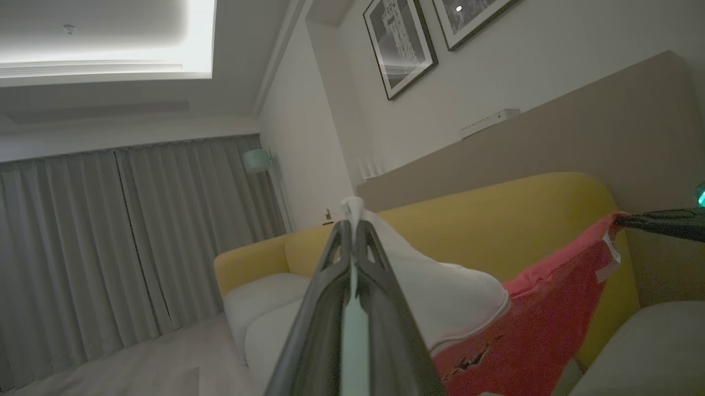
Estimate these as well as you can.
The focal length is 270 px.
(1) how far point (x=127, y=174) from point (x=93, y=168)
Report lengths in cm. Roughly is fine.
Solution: 29
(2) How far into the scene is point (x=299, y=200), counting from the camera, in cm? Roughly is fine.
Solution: 275
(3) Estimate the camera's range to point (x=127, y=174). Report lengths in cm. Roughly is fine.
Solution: 272
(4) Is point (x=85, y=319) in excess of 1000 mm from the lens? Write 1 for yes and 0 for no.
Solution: 1
